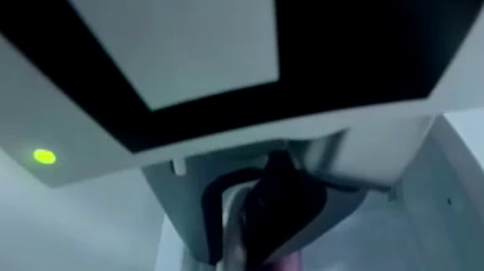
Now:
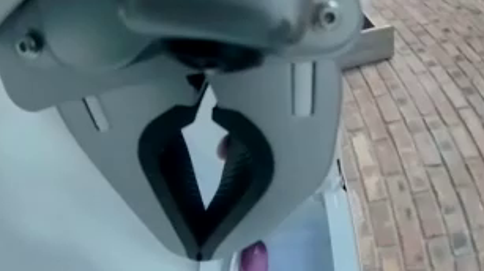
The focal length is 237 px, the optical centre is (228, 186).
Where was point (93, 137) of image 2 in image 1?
moved
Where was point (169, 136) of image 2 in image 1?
moved
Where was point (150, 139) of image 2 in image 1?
moved
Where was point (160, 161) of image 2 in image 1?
moved
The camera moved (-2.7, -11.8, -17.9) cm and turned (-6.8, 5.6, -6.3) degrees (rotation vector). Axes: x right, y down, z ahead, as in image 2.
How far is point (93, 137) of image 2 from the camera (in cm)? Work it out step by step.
Match in image 1: it moved, so can't triangulate
Depth ≈ 9.3 cm
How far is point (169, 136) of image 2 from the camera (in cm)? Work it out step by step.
Match in image 1: it moved, so can't triangulate
Depth ≈ 9.5 cm
